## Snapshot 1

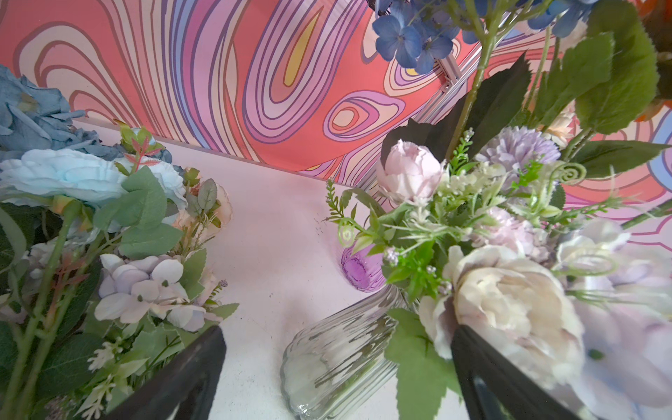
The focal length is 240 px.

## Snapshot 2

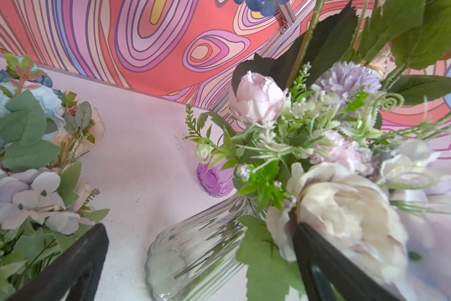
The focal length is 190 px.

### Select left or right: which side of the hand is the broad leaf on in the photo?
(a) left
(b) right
b

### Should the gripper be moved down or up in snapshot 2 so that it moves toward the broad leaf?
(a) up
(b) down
a

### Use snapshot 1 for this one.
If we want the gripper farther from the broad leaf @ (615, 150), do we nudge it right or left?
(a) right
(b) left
b

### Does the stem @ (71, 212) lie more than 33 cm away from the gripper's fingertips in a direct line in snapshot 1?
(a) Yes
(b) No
b

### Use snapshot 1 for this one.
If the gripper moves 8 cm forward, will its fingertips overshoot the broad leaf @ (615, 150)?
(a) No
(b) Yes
a

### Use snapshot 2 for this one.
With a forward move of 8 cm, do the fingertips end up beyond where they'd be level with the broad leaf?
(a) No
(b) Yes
a

